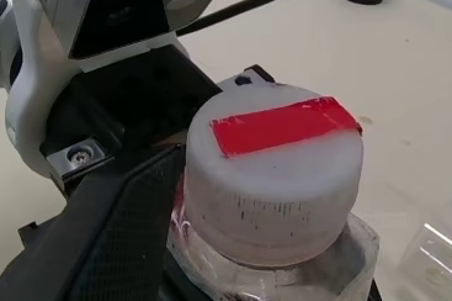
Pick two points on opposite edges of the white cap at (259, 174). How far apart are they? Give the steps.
Physical size ≈ 3.7 cm
Edge pixels: (186, 169), (358, 181)
Size in the image = √((358 − 186)² + (181 − 169)²) = 172 px
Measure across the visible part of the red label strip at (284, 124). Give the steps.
Physical size ≈ 3.2 cm
Edge pixels: (215, 138), (349, 113)
Size in the image = √((349 − 215)² + (138 − 113)²) = 136 px
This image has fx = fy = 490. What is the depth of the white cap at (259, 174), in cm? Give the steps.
Distance = focal length × physical size / size in the image = 490 × 3.7 / 172 = 10.5 cm
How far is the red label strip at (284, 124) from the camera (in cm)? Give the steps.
Distance = focal length × physical size / size in the image = 490 × 3.2 / 136 = 11.5 cm
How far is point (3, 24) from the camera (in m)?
0.176
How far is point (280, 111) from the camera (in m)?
0.113
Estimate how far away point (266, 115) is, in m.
0.111
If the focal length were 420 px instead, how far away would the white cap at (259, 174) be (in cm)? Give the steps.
Distance = focal length × physical size / size in the image = 420 × 3.7 / 172 = 9.0 cm
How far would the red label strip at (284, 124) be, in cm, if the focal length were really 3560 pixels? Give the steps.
Distance = focal length × physical size / size in the image = 3560 × 3.2 / 136 = 83.8 cm
